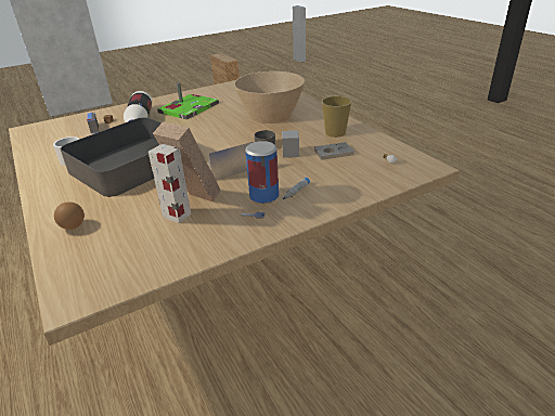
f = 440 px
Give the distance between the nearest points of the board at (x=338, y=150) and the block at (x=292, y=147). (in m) 0.042 m
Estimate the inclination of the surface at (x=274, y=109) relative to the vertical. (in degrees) 24 degrees
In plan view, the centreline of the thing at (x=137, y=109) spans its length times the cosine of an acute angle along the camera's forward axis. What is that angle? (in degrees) 6 degrees
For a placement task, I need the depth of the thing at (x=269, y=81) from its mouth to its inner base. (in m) 0.102 m
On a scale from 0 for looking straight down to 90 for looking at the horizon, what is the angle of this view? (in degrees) 56 degrees
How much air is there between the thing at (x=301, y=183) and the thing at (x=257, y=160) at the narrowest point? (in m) 0.014 m
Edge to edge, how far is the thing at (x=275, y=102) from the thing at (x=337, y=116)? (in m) 0.091 m
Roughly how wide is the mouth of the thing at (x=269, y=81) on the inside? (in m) 0.207 m
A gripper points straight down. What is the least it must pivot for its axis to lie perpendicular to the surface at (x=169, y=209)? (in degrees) 90 degrees
